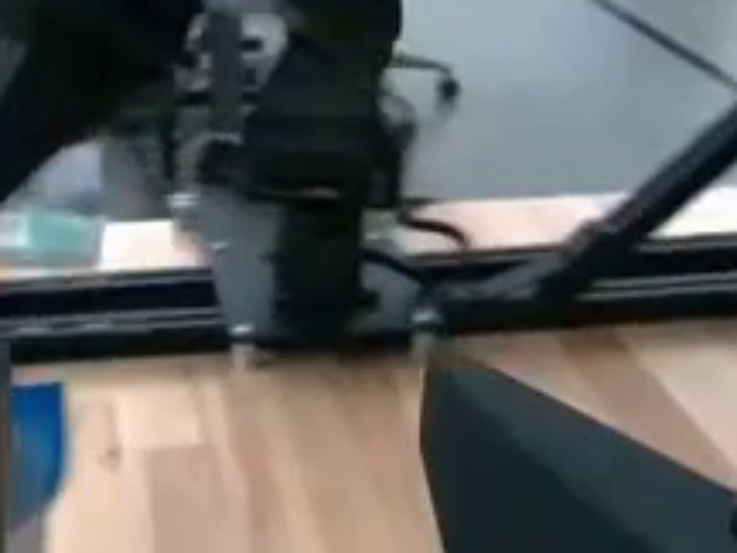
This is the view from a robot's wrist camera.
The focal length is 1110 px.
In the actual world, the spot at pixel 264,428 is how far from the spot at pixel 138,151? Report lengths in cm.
227.1 cm
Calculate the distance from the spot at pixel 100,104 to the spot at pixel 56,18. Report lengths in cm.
3.1 cm
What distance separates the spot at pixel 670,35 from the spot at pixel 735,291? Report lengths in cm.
358.3 cm
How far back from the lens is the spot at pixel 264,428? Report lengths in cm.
61.0 cm
